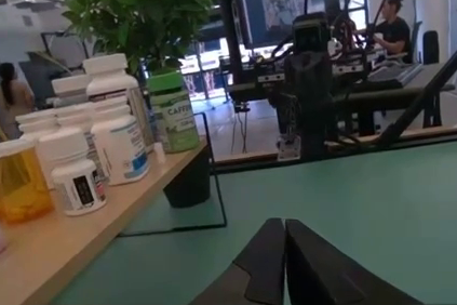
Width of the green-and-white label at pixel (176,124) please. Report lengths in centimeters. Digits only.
5
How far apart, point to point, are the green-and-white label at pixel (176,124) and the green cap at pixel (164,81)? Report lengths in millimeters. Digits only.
53
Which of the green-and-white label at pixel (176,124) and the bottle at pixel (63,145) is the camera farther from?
green-and-white label
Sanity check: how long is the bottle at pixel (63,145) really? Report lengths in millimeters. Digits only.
68
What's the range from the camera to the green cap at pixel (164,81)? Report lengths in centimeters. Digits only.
42
